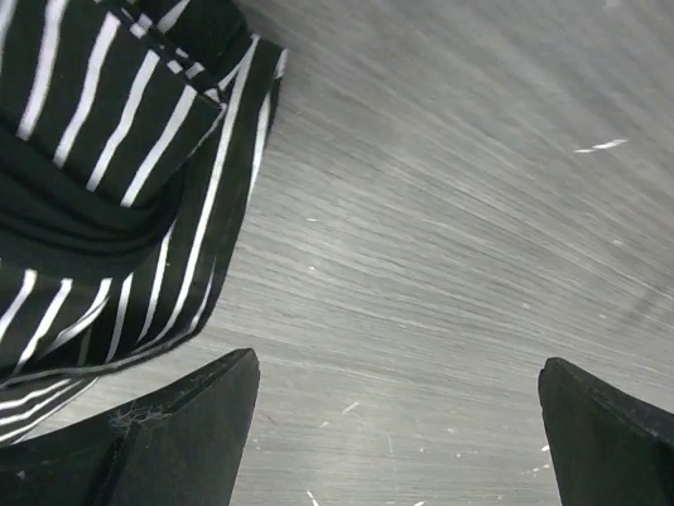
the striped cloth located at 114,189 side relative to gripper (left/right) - Left.
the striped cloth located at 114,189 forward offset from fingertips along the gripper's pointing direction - 0.029 meters.
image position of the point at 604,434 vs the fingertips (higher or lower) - Lower.
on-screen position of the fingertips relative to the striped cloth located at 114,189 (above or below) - Below.
